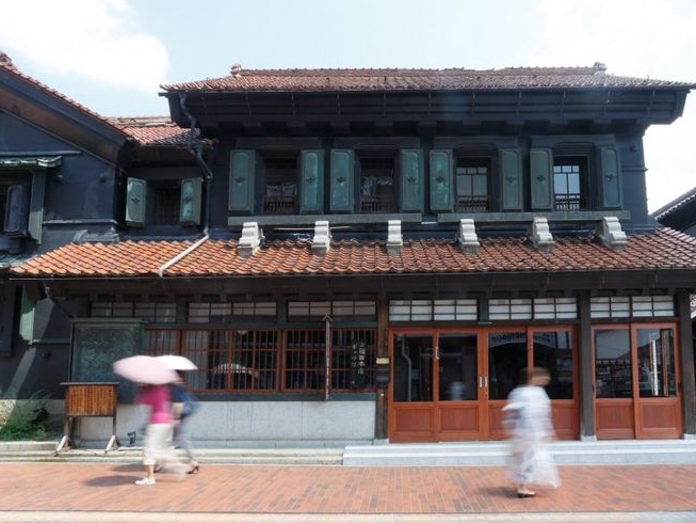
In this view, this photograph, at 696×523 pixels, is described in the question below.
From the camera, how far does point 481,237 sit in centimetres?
1342

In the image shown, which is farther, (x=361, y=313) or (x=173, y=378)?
(x=361, y=313)

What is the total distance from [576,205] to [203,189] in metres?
8.91

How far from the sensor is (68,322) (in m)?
13.8

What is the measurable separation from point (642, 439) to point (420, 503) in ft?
20.9

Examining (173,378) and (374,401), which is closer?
(173,378)

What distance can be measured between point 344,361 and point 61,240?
7.73 metres

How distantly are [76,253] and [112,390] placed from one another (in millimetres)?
3284

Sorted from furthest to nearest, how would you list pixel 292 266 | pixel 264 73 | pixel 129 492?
pixel 264 73
pixel 292 266
pixel 129 492

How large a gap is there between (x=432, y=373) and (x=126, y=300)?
21.5 ft

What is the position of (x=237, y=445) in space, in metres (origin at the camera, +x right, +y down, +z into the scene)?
(-2.19, 3.63, 11.61)

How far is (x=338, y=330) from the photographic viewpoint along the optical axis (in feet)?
39.7

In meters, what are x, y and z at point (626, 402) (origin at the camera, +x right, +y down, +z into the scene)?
(5.59, 2.84, 12.13)

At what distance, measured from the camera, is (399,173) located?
1377 cm

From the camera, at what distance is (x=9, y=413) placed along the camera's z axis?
13.4m

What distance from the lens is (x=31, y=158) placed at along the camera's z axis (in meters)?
14.0

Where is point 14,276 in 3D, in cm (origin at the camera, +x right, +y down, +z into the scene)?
(-654, 30, 1135)

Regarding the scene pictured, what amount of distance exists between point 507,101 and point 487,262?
4.08 meters

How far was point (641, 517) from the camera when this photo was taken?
7236 millimetres

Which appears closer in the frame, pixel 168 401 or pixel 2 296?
pixel 168 401

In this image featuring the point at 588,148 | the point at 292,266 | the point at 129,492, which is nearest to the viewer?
the point at 129,492

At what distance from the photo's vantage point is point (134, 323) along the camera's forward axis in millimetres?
11988

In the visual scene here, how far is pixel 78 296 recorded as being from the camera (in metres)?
12.0
